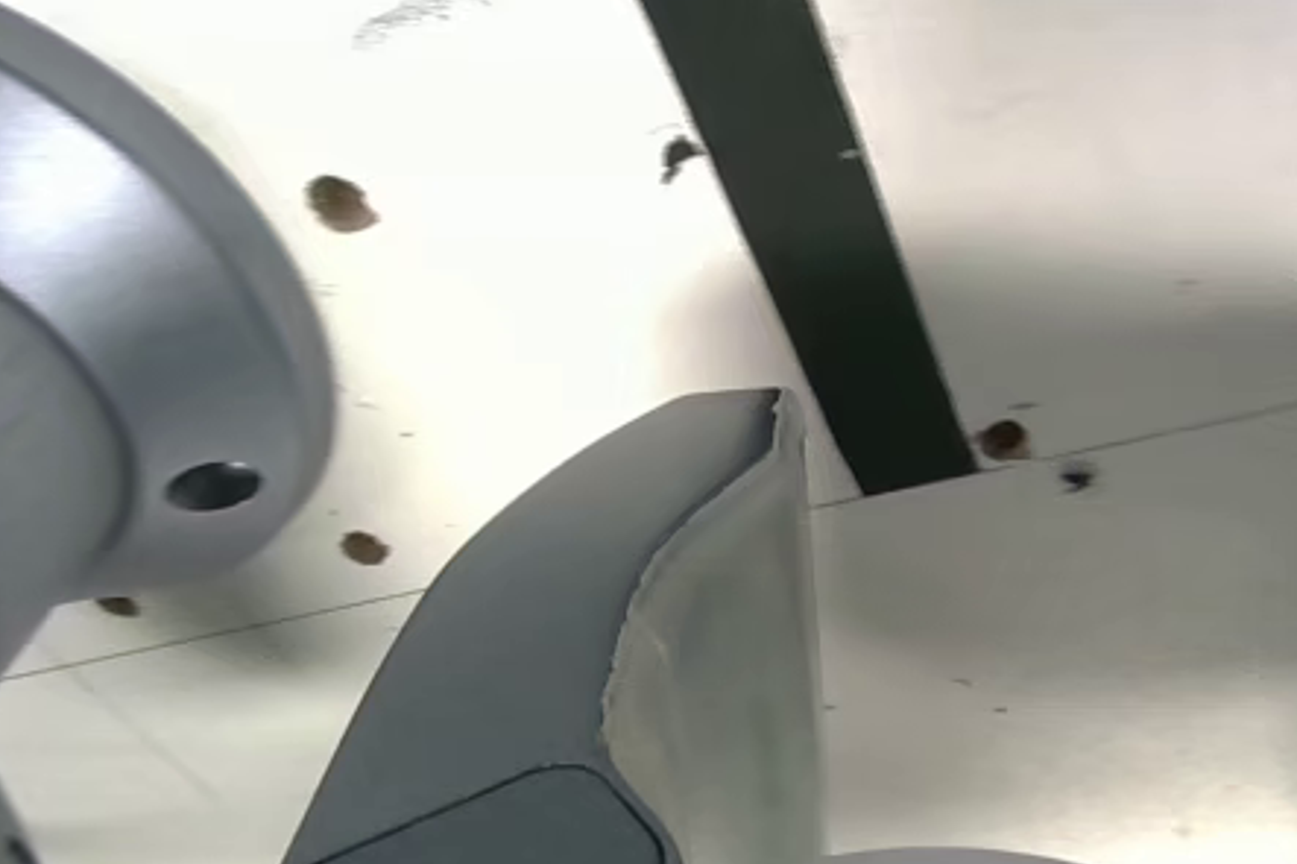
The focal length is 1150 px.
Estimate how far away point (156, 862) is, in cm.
29.1
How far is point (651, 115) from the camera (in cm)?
14.8
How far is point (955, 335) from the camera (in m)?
0.167
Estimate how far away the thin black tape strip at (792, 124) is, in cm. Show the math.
Actual size ≈ 2.0 cm
Endpoints: (711, 161), (847, 101)
Size in pixels = √((847 − 711)² + (161 − 101)²) = 149 px
Distance = focal length × actual size / size in pixels = 1150 × 2.0 / 149 = 15.4 cm
